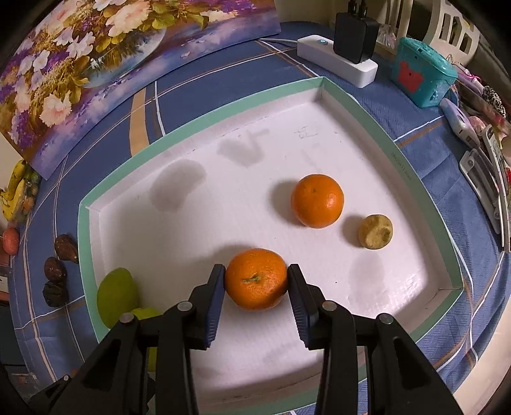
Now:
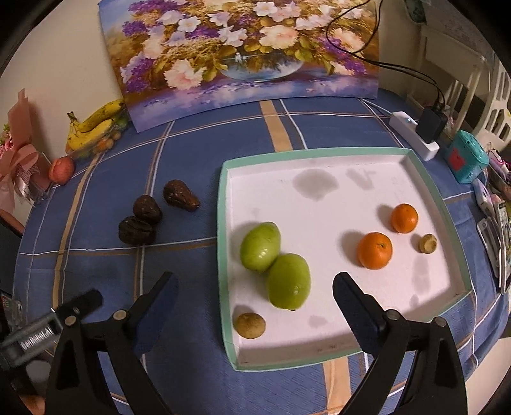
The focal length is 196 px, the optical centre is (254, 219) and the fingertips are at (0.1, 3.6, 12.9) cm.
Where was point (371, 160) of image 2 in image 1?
[261, 114]
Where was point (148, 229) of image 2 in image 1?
[58, 291]
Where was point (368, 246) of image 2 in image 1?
[232, 285]
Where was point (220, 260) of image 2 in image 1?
[92, 320]
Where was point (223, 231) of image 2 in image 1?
[91, 285]
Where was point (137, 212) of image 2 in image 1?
[48, 277]
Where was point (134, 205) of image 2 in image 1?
[45, 271]
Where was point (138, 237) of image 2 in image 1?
[56, 301]
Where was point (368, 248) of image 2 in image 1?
[234, 289]
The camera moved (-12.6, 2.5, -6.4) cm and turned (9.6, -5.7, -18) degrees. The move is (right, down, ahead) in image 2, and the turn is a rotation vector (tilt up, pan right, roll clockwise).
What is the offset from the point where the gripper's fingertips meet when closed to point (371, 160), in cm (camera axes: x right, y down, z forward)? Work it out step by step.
Match in image 1: (261, 114)
Lens distortion: too large to triangulate
Depth by eye: about 24.6 cm
Right of the camera: about 17.5 cm
Down from the camera: about -8.8 cm
Offset = (right, down, depth) - fingertips = (17.5, -8.8, 24.6) - (0.1, 3.6, 12.9) = (17.4, -12.4, 11.7) cm
Between the fingers? no
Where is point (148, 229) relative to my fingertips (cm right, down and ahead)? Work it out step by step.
Match in image 1: (58, 291)
Lens distortion: too large to triangulate
Depth by eye: about 22.0 cm
Right of the camera: about -13.2 cm
Down from the camera: about 1.2 cm
Offset = (right, down, depth) - fingertips = (-13.2, 1.2, 22.0) - (0.1, 3.6, 12.9) = (-13.3, -2.4, 9.1) cm
Between the fingers? no
